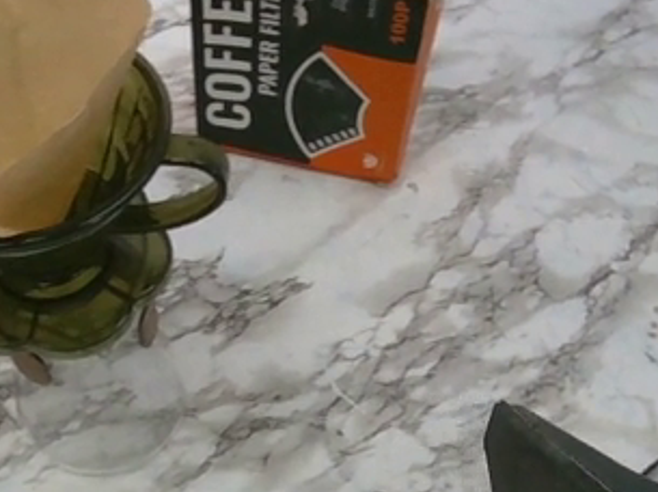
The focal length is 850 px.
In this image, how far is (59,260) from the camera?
0.310m

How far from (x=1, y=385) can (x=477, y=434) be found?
0.260 m

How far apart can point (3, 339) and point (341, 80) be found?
0.267 m

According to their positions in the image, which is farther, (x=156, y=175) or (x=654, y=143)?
(x=654, y=143)

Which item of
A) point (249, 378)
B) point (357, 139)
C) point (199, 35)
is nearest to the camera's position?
point (249, 378)

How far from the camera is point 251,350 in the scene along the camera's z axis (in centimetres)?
47.4

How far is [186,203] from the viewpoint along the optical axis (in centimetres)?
30.6

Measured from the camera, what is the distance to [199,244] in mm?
516

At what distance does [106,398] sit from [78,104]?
227mm

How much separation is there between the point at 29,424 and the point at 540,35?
46.4 centimetres

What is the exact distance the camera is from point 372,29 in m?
0.474

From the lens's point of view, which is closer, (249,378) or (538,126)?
(249,378)

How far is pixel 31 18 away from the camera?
284 mm

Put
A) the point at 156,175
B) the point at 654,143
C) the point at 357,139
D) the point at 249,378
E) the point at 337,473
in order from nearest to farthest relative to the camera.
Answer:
the point at 156,175
the point at 337,473
the point at 249,378
the point at 357,139
the point at 654,143

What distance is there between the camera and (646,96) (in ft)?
2.063

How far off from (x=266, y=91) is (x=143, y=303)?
0.739 feet

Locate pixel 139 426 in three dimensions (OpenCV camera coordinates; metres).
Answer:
(-0.101, 0.096, 0.439)

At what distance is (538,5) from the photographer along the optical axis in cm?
68.3

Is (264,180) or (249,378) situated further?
(264,180)

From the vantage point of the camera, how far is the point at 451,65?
2.074 ft

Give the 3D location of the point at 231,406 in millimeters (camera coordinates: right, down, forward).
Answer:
(-53, 87, 451)

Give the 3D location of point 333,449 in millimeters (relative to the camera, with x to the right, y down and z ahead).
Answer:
(2, 108, 441)

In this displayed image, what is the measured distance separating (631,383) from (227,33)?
0.303 metres
